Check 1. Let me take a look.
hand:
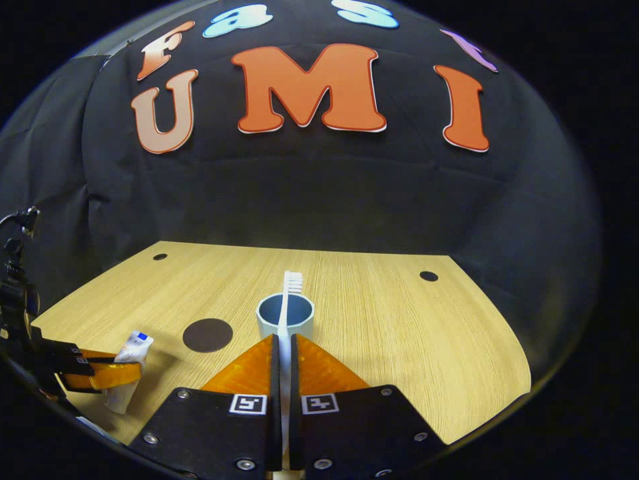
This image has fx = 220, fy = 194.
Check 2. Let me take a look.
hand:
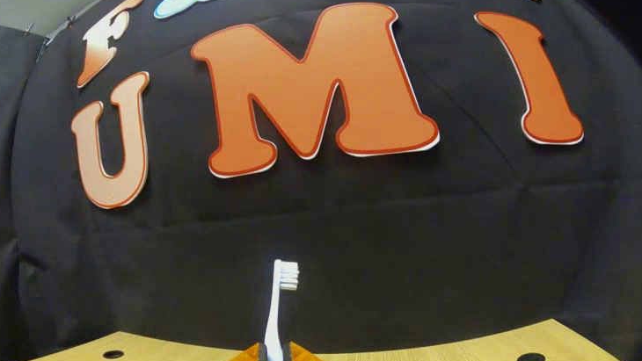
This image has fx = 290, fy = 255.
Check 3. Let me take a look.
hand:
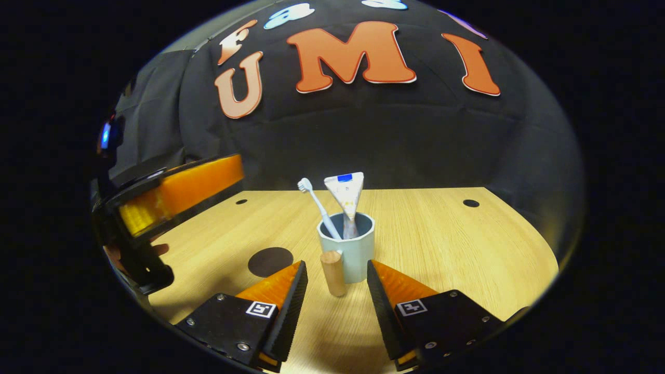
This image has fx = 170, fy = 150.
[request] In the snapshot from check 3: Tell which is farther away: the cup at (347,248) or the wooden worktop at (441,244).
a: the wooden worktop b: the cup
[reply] a
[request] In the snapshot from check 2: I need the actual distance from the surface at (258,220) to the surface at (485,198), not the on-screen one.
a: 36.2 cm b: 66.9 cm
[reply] a
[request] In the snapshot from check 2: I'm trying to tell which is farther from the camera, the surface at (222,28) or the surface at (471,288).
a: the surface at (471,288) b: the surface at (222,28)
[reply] b
